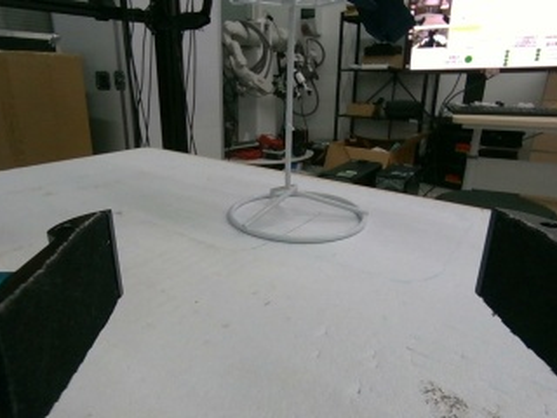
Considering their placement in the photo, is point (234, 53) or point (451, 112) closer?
point (451, 112)

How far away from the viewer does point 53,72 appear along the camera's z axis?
5.875 ft

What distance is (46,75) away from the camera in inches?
69.72

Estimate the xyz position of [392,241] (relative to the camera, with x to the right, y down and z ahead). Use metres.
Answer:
(0.098, 0.028, 0.334)

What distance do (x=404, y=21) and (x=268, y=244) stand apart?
19.2 cm

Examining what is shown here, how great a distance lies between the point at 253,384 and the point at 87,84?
253.4cm

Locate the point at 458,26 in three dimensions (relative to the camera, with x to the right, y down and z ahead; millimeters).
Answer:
(712, -722, 1531)

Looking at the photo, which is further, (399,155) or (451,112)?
(399,155)

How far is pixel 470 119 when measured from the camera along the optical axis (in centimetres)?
131.8

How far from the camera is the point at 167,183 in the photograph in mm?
494

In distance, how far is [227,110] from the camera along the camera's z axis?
3.100m

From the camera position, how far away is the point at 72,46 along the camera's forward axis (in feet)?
7.229

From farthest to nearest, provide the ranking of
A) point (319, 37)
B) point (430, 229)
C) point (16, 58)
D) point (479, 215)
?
point (319, 37) > point (16, 58) > point (479, 215) > point (430, 229)

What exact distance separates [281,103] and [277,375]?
3.389m

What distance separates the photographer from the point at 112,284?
85 mm

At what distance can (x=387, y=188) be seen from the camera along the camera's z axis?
1.797 metres

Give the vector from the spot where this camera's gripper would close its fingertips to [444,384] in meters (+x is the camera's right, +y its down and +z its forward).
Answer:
(0.075, 0.076, 0.068)

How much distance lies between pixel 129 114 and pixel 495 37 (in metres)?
1.857

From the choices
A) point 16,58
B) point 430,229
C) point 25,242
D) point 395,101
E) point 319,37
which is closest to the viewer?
point 25,242

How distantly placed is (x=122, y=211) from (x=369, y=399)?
31.2 centimetres

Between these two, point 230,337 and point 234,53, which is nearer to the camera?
point 230,337

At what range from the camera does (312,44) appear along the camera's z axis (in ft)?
11.075

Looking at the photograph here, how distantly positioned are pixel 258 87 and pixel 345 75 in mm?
908

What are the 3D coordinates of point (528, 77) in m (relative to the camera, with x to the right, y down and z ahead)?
(1.650, -0.871, 2.581)

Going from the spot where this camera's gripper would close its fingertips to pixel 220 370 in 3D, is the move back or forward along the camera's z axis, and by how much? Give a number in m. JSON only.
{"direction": "forward", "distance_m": 0.071}

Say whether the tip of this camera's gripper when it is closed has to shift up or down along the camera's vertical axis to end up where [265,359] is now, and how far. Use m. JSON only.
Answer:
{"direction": "down", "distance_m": 0.070}

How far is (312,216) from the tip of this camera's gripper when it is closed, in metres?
0.275
